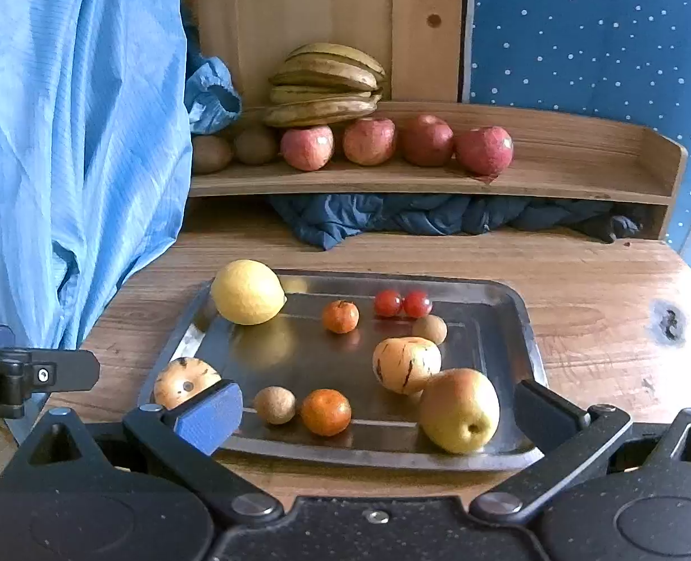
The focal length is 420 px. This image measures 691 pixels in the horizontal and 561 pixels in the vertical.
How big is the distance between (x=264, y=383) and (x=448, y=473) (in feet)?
0.508

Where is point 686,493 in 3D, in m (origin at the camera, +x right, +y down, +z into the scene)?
(0.054, 0.035, 0.044)

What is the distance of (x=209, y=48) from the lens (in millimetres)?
491

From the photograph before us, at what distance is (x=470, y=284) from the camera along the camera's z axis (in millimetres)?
387

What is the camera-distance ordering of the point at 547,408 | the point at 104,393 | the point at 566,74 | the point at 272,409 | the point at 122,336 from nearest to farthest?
the point at 547,408
the point at 272,409
the point at 104,393
the point at 122,336
the point at 566,74

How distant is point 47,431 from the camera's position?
2.73 inches

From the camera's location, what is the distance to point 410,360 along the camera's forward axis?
0.910 ft

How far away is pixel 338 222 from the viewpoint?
47.7 centimetres

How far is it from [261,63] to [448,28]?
25.0 centimetres

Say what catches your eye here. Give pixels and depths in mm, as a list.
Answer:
- steel tray (519,322): 343 mm
- yellow lemon (248,292): 342 mm
- wooden shelf (569,176): 477 mm
- pear (460,410): 231 mm

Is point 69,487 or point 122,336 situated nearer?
point 69,487

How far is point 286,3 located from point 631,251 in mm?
551

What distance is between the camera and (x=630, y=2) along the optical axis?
371mm

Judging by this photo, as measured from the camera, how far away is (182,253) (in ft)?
1.589

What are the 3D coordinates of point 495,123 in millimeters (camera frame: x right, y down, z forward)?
(198, -212, 509)

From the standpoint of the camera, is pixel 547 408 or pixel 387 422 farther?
pixel 387 422

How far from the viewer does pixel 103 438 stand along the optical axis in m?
0.077

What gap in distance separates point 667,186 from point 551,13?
28.2cm
